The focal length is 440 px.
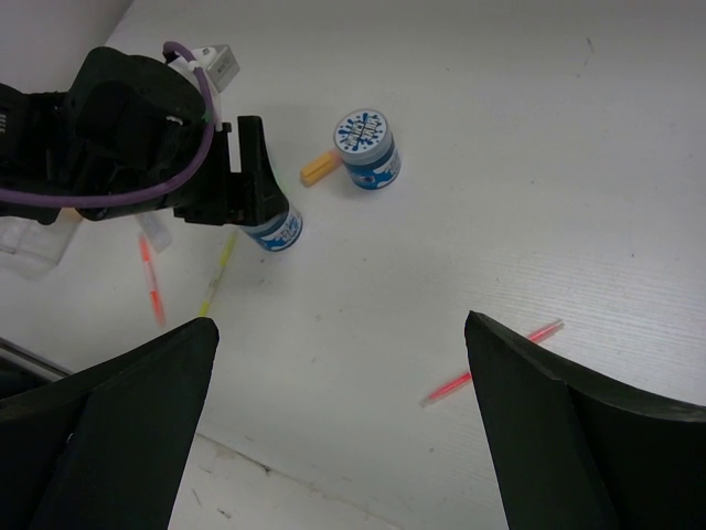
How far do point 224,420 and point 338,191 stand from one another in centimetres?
29.3

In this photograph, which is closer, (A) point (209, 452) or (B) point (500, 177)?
(A) point (209, 452)

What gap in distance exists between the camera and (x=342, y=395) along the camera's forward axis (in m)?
0.44

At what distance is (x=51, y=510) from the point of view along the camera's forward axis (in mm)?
75

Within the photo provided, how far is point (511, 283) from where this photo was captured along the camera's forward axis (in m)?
0.44

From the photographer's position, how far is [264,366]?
477mm

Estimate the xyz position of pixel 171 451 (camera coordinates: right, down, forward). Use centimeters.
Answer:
(-5.0, 4.9, 11.7)

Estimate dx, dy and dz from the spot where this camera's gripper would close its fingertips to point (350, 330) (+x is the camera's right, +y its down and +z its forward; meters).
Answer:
(0.000, 0.047, 0.317)

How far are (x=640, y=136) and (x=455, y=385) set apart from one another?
1.088ft

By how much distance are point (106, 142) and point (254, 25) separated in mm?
541

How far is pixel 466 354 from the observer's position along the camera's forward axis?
425mm

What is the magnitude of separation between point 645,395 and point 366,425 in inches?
14.74

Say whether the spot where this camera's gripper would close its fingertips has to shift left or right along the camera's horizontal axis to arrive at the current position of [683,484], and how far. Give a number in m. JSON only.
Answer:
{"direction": "right", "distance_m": 0.043}

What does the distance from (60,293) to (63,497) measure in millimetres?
637

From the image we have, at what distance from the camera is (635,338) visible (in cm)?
39.0

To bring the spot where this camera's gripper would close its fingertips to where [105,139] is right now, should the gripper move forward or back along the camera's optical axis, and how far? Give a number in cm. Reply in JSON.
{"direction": "forward", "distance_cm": 12.6}

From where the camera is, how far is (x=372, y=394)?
0.43 meters

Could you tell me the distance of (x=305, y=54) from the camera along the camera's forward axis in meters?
0.65

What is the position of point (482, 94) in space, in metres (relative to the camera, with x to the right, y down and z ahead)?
(0.158, -0.215, 0.537)

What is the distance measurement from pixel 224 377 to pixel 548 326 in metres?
0.34

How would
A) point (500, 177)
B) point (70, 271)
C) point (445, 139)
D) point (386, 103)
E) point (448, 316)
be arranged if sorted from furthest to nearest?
1. point (70, 271)
2. point (386, 103)
3. point (445, 139)
4. point (500, 177)
5. point (448, 316)

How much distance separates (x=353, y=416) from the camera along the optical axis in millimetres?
431

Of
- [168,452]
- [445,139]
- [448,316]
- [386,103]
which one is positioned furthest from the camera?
[386,103]

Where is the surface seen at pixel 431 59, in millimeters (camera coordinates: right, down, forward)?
(103, -280, 580)

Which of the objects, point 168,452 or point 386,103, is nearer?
point 168,452

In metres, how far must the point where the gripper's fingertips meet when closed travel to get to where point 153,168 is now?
0.22

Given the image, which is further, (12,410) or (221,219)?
(221,219)
